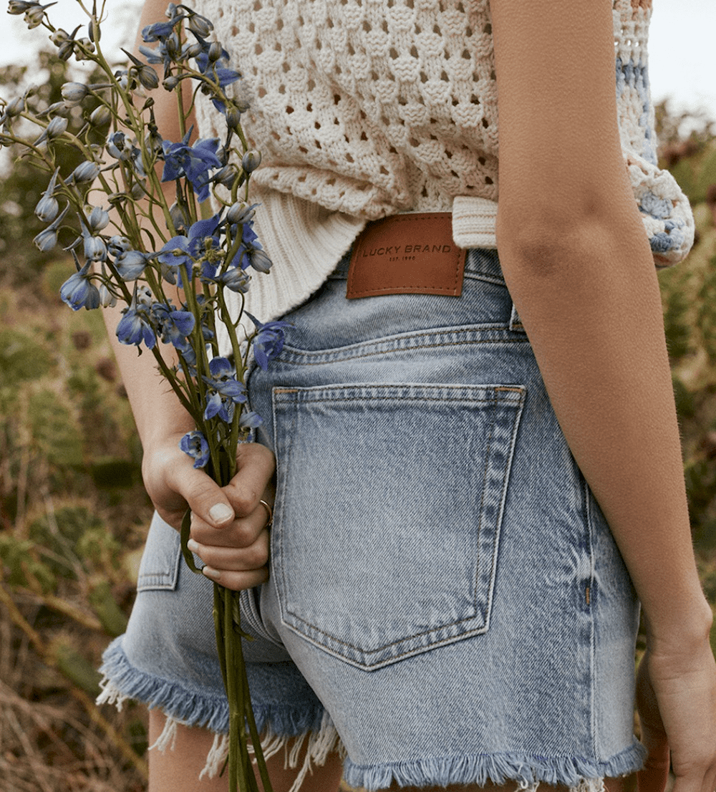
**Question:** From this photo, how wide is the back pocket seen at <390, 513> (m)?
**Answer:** Roughly 0.155 m.

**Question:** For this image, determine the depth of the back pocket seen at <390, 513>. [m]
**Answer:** That's 0.695 m.

